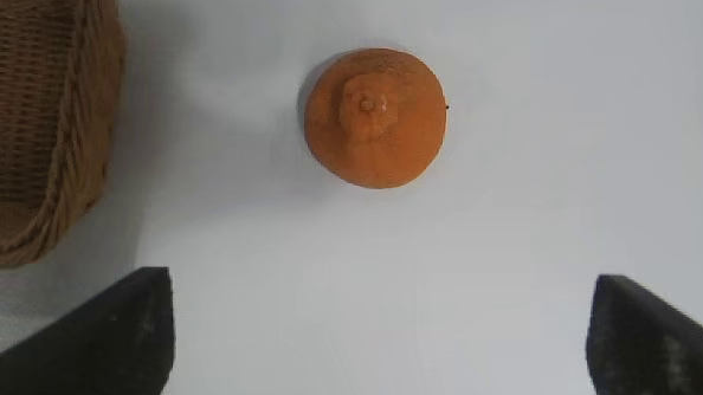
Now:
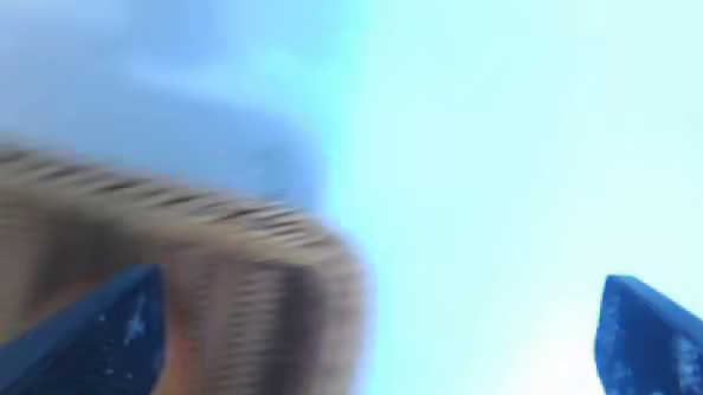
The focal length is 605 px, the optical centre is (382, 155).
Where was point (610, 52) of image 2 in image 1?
out of view
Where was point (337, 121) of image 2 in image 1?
out of view
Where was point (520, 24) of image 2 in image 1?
out of view
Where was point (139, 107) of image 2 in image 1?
out of view
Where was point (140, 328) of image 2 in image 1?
on the gripper
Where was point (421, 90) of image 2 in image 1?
out of view
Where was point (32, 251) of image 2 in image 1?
out of view
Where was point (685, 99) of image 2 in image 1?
out of view
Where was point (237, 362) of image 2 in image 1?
out of view
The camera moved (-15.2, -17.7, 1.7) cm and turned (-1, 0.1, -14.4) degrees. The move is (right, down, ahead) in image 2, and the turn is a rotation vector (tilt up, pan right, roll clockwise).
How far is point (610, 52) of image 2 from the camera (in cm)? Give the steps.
Same point in image 1: out of view, so can't triangulate
Depth by eye ~ 32.2 cm
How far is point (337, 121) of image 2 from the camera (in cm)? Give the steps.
Same point in image 1: out of view, so can't triangulate
Depth by eye ~ 32.0 cm
